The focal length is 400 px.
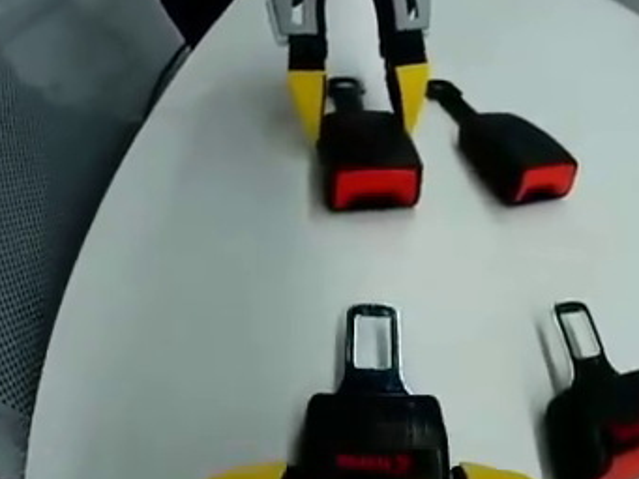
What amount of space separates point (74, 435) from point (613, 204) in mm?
350

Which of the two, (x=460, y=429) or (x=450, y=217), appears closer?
(x=460, y=429)

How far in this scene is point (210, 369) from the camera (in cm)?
16.2

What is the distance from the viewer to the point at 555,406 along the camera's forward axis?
0.422 feet

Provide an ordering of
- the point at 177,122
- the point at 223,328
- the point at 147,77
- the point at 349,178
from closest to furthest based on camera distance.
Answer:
the point at 223,328 → the point at 349,178 → the point at 177,122 → the point at 147,77

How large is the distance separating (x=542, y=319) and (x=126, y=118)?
35.9cm

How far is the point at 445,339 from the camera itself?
16.7 cm

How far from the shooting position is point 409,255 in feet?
0.651

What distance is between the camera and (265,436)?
0.468ft

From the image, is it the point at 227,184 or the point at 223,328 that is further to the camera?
the point at 227,184

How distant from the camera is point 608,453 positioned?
0.326 feet

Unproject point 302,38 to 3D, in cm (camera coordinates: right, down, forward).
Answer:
(-1.2, -12.0, 21.6)

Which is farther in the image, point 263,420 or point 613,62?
point 613,62

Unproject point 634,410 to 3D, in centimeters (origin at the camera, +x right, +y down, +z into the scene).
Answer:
(12.0, 6.4, 10.7)

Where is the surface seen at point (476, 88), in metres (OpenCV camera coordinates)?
(0.138, -0.139, 0.321)

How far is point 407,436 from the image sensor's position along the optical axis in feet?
0.370

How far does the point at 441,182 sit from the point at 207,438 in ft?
0.628

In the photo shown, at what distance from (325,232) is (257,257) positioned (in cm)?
3.8

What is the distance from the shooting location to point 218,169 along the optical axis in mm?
251

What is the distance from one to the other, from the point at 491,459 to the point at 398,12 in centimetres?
24.5

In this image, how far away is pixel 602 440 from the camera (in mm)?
103

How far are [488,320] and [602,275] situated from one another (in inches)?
3.36

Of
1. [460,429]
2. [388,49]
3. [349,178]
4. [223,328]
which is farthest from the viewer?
[388,49]
